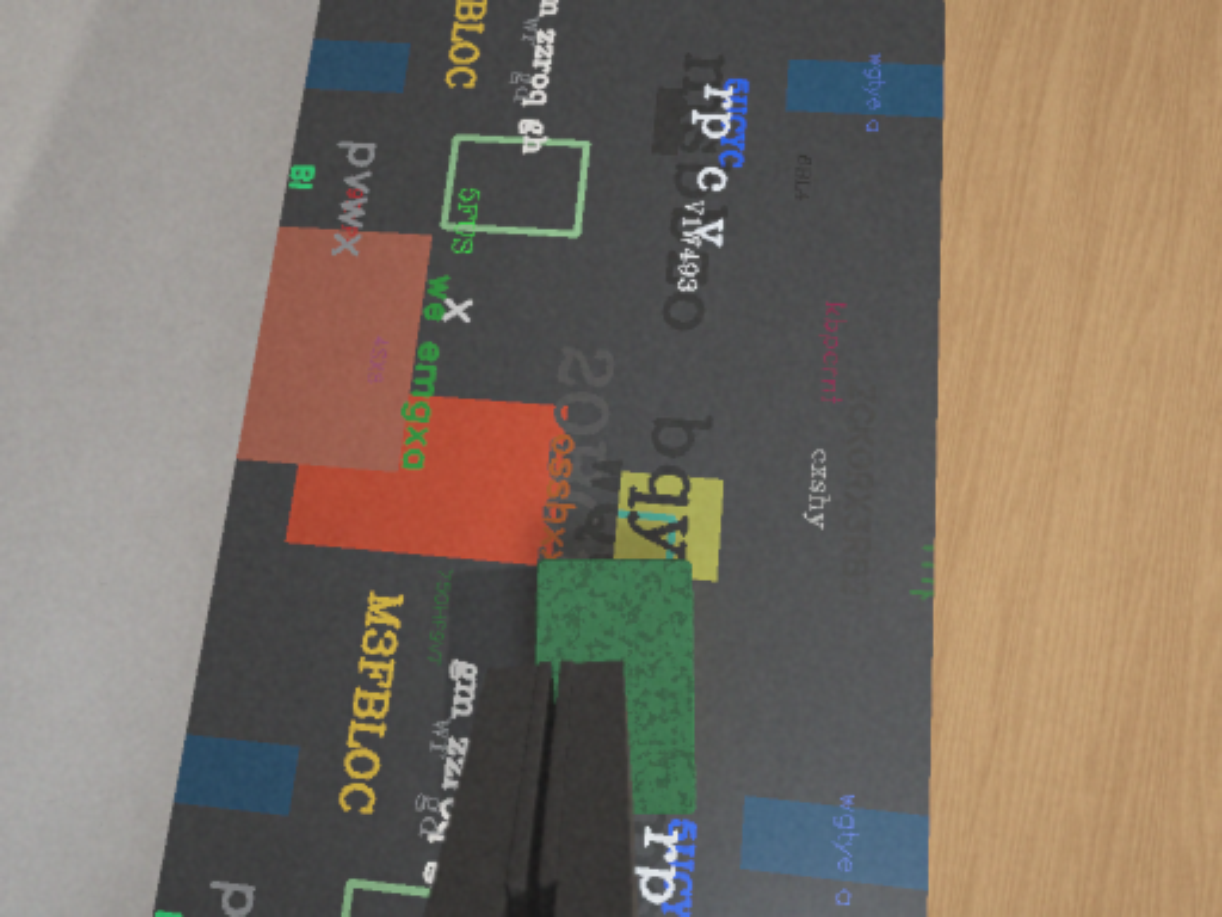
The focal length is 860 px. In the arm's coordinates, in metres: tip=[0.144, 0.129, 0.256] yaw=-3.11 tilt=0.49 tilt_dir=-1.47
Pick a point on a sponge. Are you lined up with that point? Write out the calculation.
Sponge: at (652, 650)
Where the gripper would land: (634, 665)
Error right in the picture ≈ 0.008 m
Error up in the picture ≈ 0.006 m
Picture right, in the arm's axes = (cos(yaw), sin(yaw)) = (cos(-3.11), sin(-3.11)) = (-1.000, -0.032)
Picture up, in the arm's axes = (-sin(yaw), cos(yaw)) = (0.032, -1.000)
Move = error right × picture right + error up × picture up = 0.008 × (-1.000, -0.032) + 0.006 × (0.032, -1.000) = (-0.008, -0.006) m
Target = tip + move = (0.144, 0.129) + (-0.008, -0.006) = (0.136, 0.123) m
Distance to move = √((-0.008)² + (-0.006)²) = 0.010 m
Lined up (within 0.02 m)? 0.010 < 0.02, so yes
